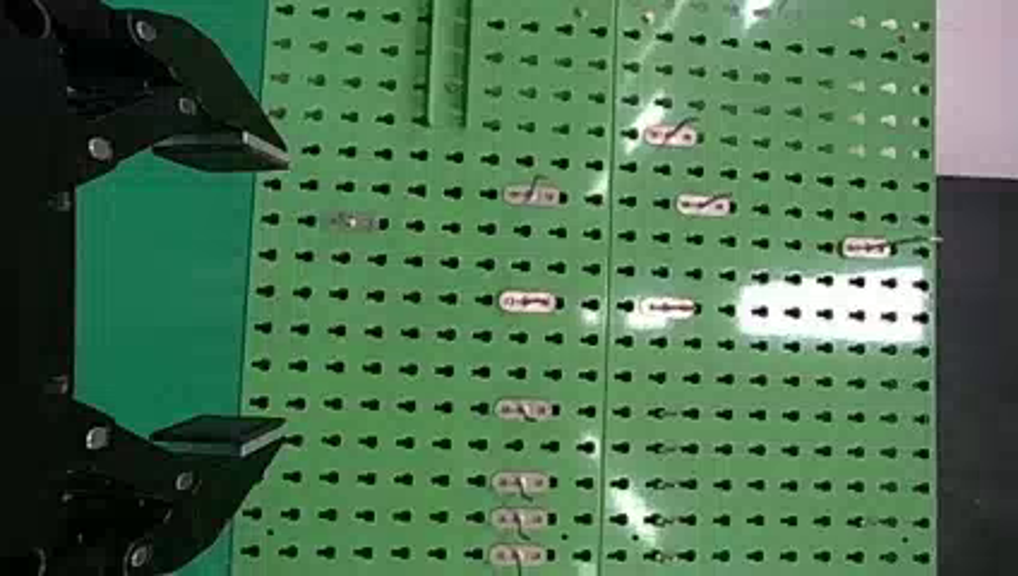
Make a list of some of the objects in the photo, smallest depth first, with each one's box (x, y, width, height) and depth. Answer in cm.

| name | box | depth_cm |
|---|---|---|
| beige metal hook plate | [490, 509, 60, 24] | 74.3 |
| beige metal hook plate | [492, 473, 58, 21] | 74.6 |
| beige metal hook plate | [495, 398, 60, 24] | 74.9 |
| beige metal hook plate | [499, 290, 58, 24] | 75.2 |
| beige metal hook plate | [504, 182, 58, 24] | 76.0 |
| green metal pegboard | [235, 0, 699, 574] | 76.4 |
| beige metal hook plate | [639, 298, 57, 21] | 76.7 |
| beige metal hook plate | [677, 194, 55, 24] | 77.5 |
| beige metal hook plate | [643, 125, 56, 24] | 77.6 |
| beige metal hook plate | [840, 238, 53, 21] | 78.5 |

